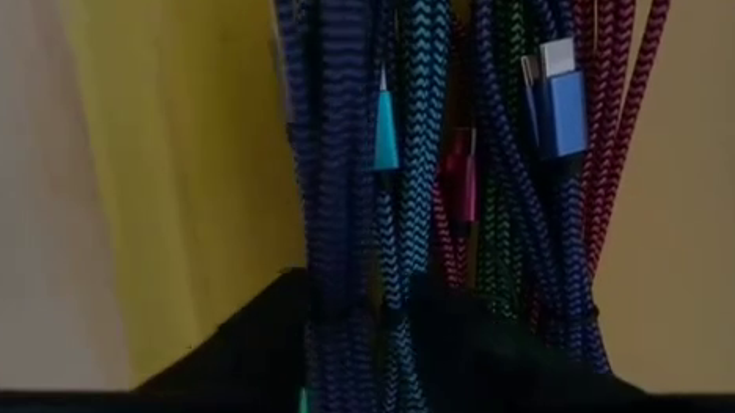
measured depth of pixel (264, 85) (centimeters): 13
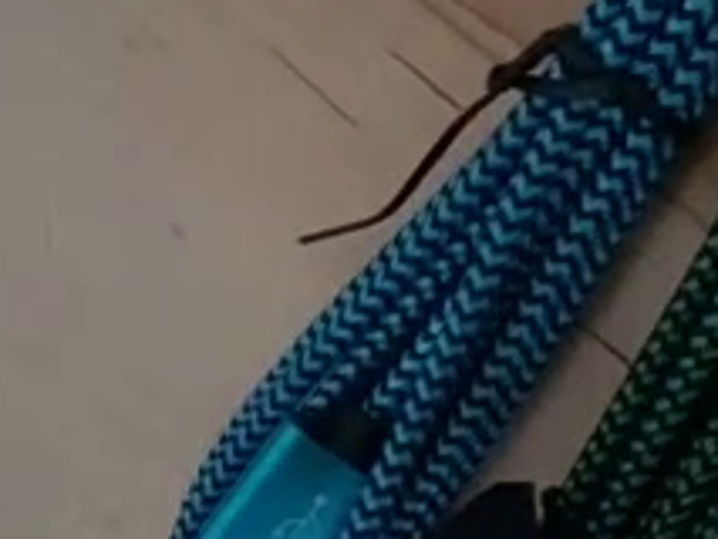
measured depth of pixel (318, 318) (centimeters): 13
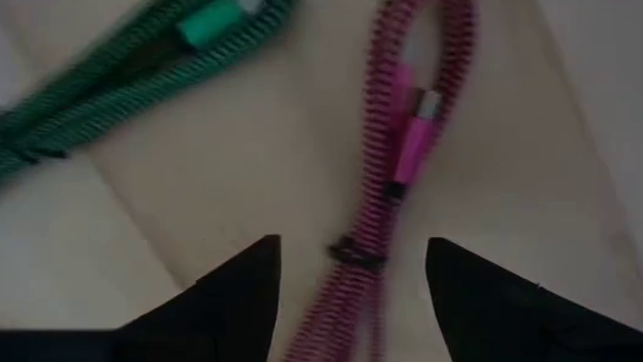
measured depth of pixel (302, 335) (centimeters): 14
